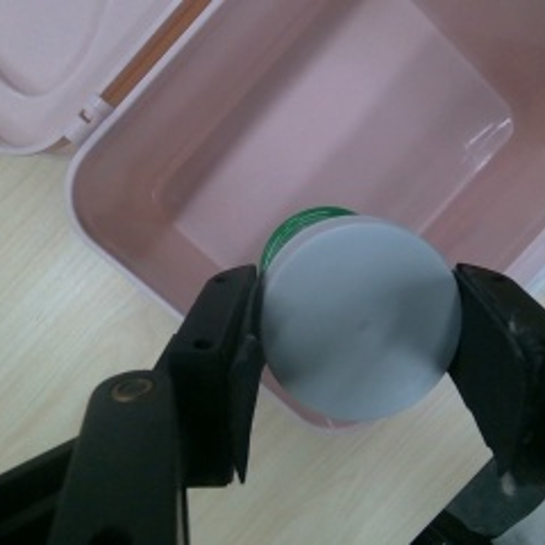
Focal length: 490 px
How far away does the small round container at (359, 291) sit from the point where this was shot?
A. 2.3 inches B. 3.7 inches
B

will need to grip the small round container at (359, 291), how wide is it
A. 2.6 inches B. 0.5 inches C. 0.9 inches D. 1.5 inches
D

